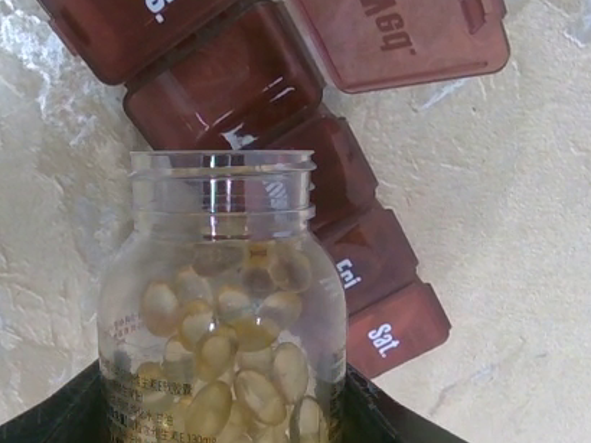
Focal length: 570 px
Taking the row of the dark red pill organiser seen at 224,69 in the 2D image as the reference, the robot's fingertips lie below it.
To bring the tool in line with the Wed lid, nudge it right.
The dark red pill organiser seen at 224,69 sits 3 inches from the gripper's fingertips.
